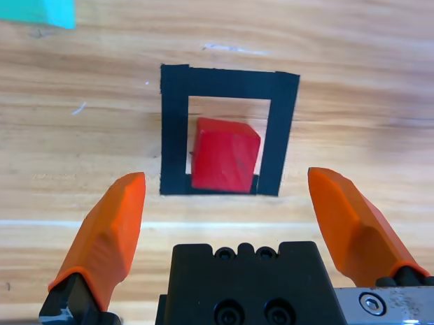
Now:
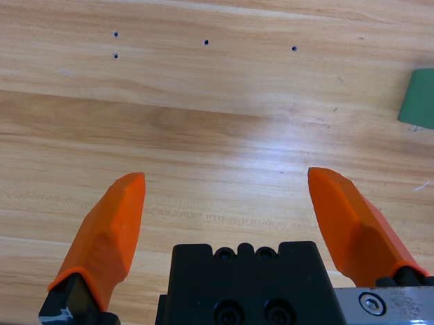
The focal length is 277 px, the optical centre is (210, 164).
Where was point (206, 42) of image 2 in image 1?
out of view
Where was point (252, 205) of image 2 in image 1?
out of view
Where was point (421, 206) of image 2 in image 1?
[89, 134]
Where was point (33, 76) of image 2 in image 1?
out of view
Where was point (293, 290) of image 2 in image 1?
on the gripper
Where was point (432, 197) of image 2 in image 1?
[97, 122]
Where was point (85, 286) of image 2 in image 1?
on the gripper
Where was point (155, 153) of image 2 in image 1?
out of view
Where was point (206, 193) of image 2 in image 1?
out of view
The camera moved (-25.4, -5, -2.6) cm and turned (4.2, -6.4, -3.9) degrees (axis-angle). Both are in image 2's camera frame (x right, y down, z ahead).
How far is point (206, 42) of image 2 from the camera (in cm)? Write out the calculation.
In image 1: out of view, so can't triangulate
Estimated depth ≈ 20.9 cm
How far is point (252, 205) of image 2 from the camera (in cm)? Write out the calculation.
In image 1: out of view, so can't triangulate
Estimated depth ≈ 24.8 cm
